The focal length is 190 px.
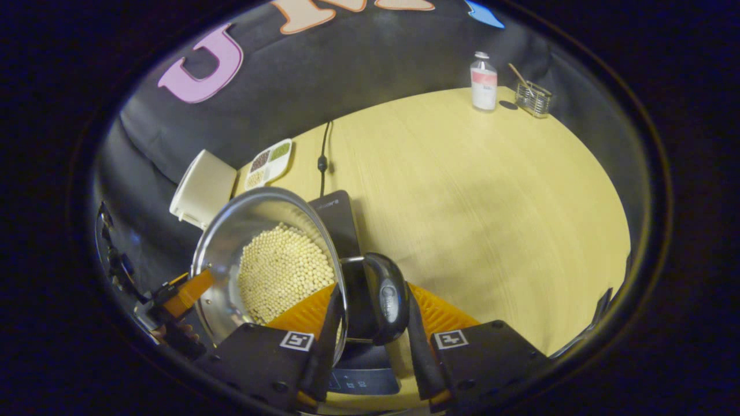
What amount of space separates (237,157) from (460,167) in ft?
1.849

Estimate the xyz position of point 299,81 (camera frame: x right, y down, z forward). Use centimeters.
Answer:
(-16.7, -35.1, 30.7)

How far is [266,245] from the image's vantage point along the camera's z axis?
0.219m

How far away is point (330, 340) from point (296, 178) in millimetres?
353

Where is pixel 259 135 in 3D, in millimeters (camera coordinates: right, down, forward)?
(-307, -241, 402)

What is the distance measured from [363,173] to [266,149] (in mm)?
337

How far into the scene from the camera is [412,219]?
0.259 meters

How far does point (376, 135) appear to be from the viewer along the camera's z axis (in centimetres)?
36.5

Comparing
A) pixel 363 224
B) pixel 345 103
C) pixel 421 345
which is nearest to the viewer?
pixel 421 345

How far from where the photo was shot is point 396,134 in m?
0.350

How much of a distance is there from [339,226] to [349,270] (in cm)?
6.7

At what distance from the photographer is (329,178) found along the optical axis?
340 millimetres

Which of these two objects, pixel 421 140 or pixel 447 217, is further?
pixel 421 140

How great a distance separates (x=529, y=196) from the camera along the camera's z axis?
21.6 cm

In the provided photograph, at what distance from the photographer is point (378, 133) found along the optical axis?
0.367 m

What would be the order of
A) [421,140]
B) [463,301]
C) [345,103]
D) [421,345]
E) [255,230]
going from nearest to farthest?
1. [421,345]
2. [463,301]
3. [255,230]
4. [421,140]
5. [345,103]

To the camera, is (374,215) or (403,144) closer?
(374,215)

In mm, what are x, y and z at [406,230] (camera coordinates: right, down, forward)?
(49, 29, 254)

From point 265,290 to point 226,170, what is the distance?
1.416 feet

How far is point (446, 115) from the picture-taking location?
13.54 inches

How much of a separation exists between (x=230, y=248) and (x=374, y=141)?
344mm

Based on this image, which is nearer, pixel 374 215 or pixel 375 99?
pixel 374 215

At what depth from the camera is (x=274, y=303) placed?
0.181 m
